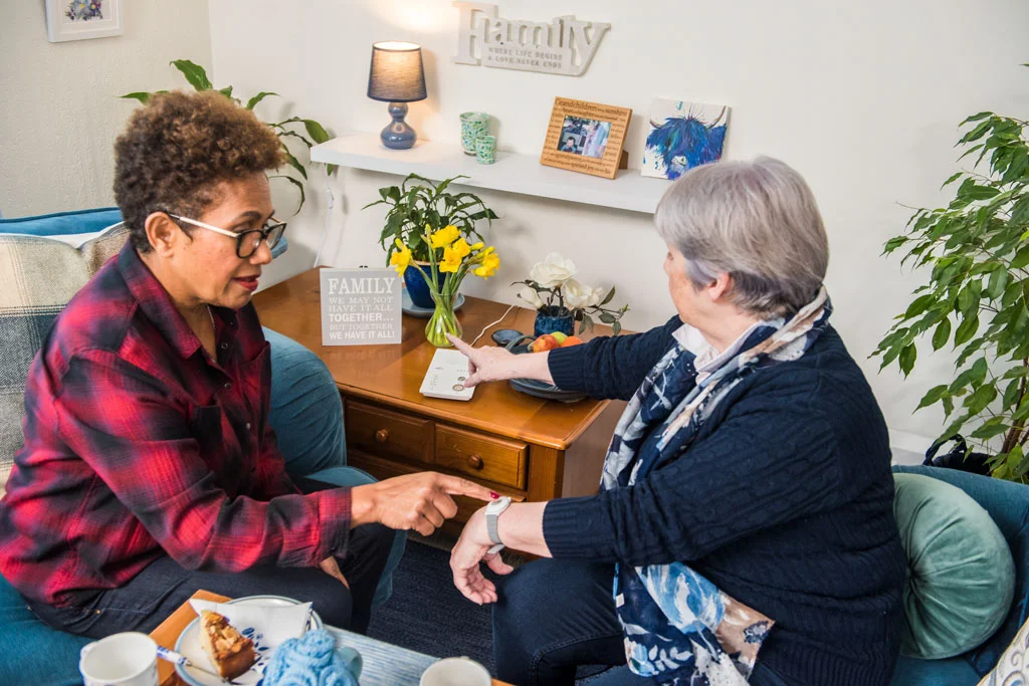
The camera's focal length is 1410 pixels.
Q: What is the direct line distance between the round green cushion at x=949, y=568 and the table lamp at x=397, y=86?
Options: 7.26 m | 3.50 m | 1.68 m | 15.08 m
A: 1.68 m
Q: What's the depth of the black-framed eyeglasses at x=245, y=237 in this frame?
Options: 2.29 m | 3.33 m | 4.83 m
A: 2.29 m
Q: 2.9 m — is the round green cushion at x=949, y=568 closer than that to the camera?
Options: Yes | No
A: Yes
